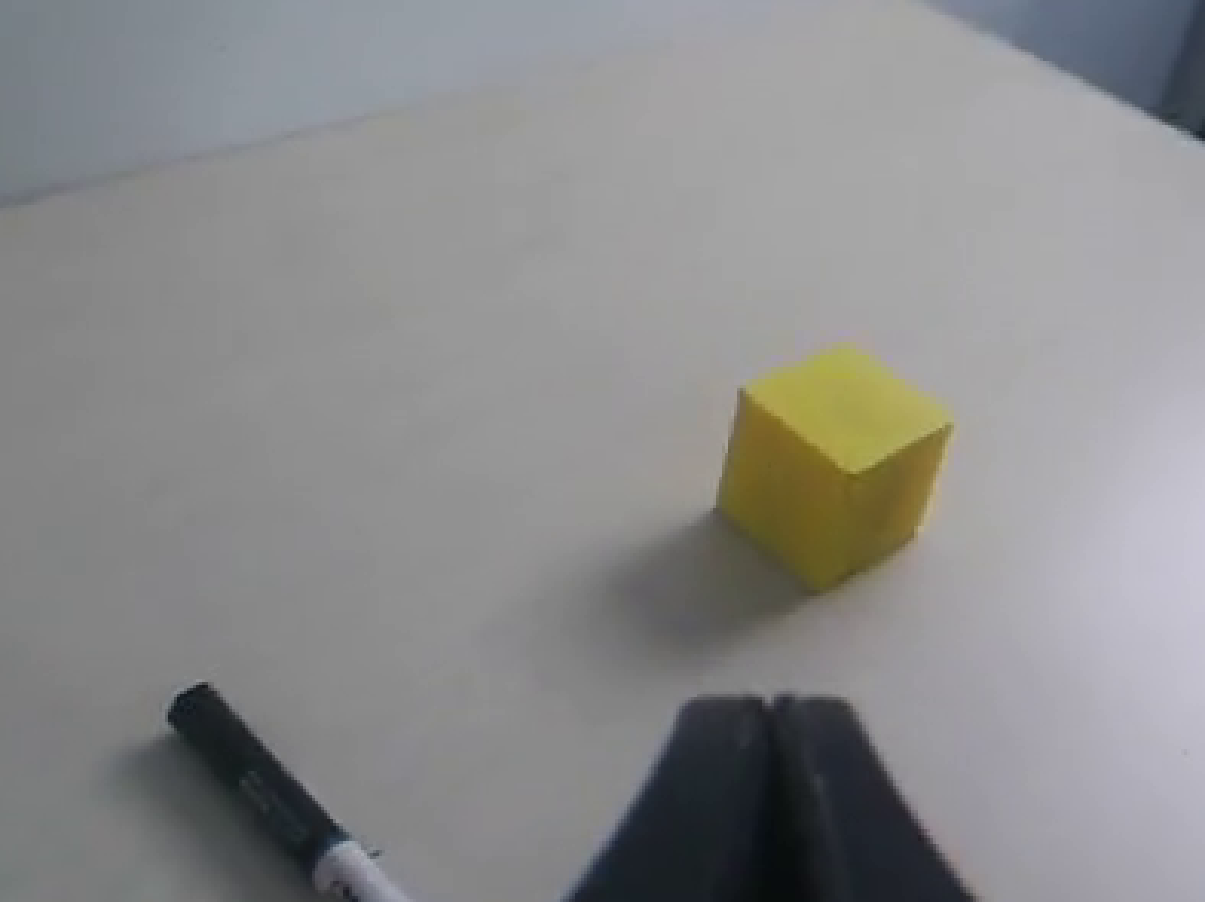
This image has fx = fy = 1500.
50 millimeters of clearance, enough for the cube? Write 1 for yes and 0 for no.
0

How distant is the marker at x=319, y=848 from the cube at x=833, y=463?
212 millimeters.

the marker or the cube nearer to camera
The marker.

